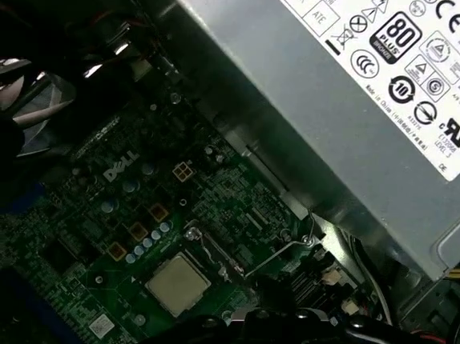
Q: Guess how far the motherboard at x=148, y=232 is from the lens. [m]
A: Looks like 0.210 meters.
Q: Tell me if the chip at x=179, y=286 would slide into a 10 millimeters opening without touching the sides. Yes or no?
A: no
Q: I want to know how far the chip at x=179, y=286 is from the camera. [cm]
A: That's 20.6 centimeters.
